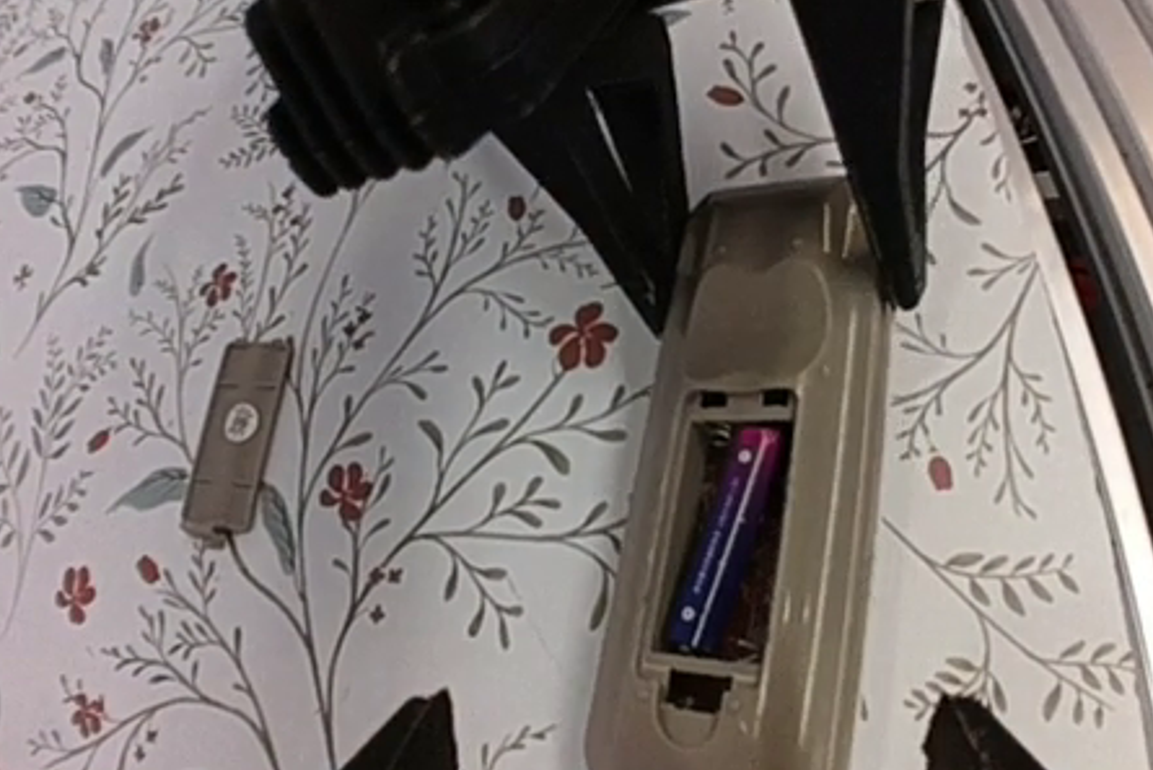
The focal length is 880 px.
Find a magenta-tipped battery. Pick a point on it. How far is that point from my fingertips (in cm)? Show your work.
Where the fingertips would meet: at (692, 741), depth ≈ 9.4 cm
Magenta-tipped battery: at (711, 589), depth ≈ 15.1 cm
Ahead = object depth - fingertip depth = 15.1 - 9.4 = 5.7 cm
Right of the fingertips ≈ 0.4 cm
Down from the fingertips ≈ 0.1 cm
Straight-line distance = √(ahead² + right² + down²) = √(5.7² + 0.4² + 0.1²) = 5.7 cm
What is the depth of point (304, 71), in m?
0.08
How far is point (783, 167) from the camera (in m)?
0.24
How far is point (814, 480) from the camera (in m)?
0.15
